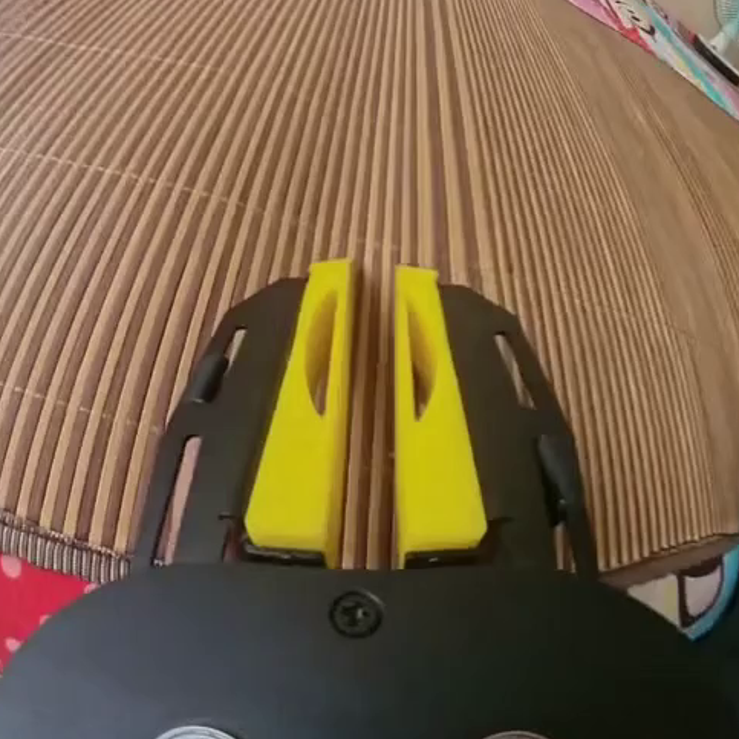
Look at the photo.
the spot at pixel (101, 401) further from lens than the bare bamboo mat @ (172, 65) No.
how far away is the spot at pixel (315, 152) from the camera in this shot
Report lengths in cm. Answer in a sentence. In this image, the depth of the spot at pixel (315, 152) is roughly 19.4 centimetres.
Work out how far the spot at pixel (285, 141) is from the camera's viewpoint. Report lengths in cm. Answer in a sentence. The camera sees the spot at pixel (285, 141) at a depth of 19.0 centimetres.
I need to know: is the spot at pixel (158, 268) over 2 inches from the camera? Yes.
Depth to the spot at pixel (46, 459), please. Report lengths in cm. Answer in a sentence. In camera coordinates, the spot at pixel (46, 459) has a depth of 11.5 centimetres.
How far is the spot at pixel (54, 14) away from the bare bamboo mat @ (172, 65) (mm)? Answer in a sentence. The distance separating the spot at pixel (54, 14) and the bare bamboo mat @ (172, 65) is roughly 107 millimetres.
